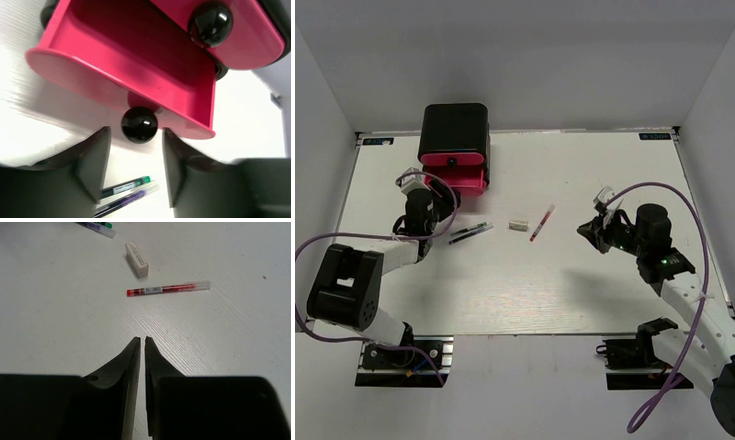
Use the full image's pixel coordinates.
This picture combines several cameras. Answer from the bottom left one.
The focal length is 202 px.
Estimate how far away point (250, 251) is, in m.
0.372
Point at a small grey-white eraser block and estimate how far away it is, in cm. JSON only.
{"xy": [137, 259], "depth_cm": 32.3}
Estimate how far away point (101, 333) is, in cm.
31.0
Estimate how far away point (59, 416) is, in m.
0.030
